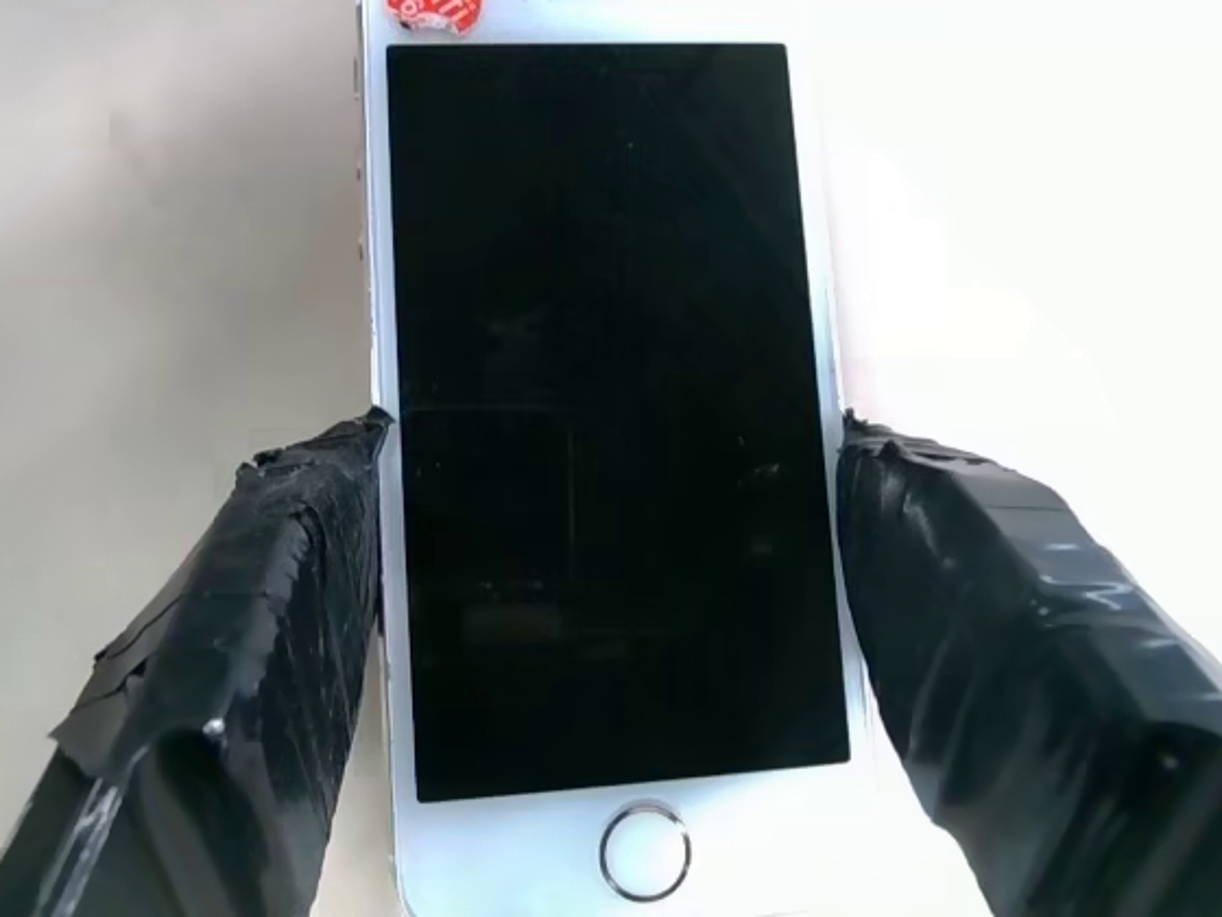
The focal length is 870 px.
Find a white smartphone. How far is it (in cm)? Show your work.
Position in the image: (631, 732)
Endpoints: (394, 429), (838, 408)
Size in pixels = √((838 − 394)² + (429 − 408)²) = 444 px
Physical size ≈ 5.1 cm
Depth = focal length × physical size ÷ size in pixels = 870 × 5.1 ÷ 444 = 10.0 cm
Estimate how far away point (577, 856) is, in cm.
9.3
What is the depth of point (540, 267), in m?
0.102
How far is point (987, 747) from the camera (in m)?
0.066
